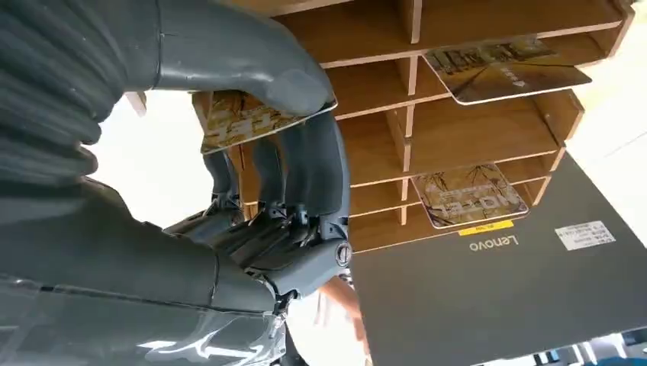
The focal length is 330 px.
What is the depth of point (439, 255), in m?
0.39
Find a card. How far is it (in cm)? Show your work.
Pixel: (468, 194)
Opposite edges: (422, 203), (512, 187)
Apparent size = √((512 - 422)² + (203 - 187)²) = 91 px
True size ≈ 5.5 cm
Distance = focal length × true size / apparent size = 330 × 5.5 / 91 = 19.9 cm
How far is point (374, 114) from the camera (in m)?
0.22
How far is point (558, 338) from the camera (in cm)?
33.5
